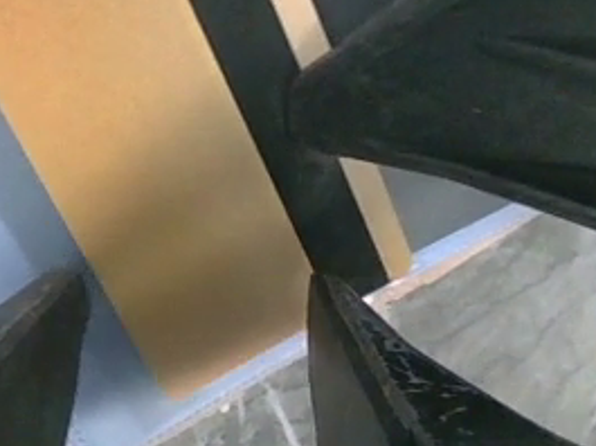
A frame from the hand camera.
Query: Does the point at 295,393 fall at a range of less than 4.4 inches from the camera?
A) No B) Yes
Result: A
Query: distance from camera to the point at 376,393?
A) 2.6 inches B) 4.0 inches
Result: B
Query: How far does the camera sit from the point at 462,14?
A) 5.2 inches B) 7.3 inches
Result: A
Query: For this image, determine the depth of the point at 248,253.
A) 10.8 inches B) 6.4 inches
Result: B
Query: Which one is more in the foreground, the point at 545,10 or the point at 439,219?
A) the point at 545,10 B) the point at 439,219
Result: A
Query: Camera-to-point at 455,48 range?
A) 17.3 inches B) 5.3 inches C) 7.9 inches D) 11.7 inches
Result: B
